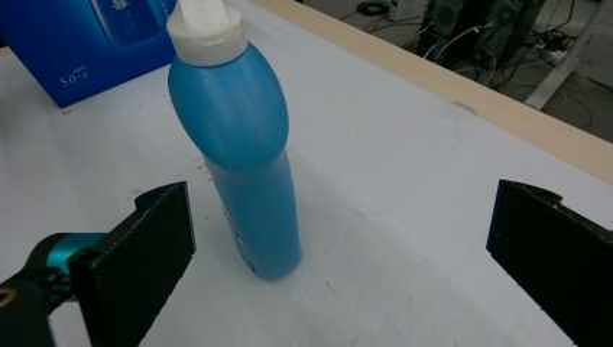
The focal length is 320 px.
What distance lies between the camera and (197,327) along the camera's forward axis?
0.770 ft

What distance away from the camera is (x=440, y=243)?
0.885 ft

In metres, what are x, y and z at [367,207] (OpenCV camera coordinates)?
(0.058, 0.032, 0.295)

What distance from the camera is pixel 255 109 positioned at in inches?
5.35

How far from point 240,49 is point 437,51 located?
4.784 ft

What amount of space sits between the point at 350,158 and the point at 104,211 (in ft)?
0.820

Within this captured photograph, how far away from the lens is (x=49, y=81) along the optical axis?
0.378m

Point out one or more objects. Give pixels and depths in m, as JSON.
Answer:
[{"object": "blue box", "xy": [94, 44], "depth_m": 0.385}, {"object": "bottle", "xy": [246, 166], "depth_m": 0.144}]

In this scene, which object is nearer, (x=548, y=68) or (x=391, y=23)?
(x=548, y=68)

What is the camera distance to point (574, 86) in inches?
61.48

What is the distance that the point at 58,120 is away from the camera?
15.39 inches

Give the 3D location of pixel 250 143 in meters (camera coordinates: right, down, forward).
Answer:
(-0.024, -0.013, 0.139)

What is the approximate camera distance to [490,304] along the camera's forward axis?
0.237 metres

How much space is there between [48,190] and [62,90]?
0.146 meters

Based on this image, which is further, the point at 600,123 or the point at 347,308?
the point at 600,123

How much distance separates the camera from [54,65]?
1.220 feet

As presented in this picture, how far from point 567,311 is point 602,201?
0.307 metres

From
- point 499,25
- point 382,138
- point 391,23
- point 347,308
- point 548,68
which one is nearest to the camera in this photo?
point 347,308
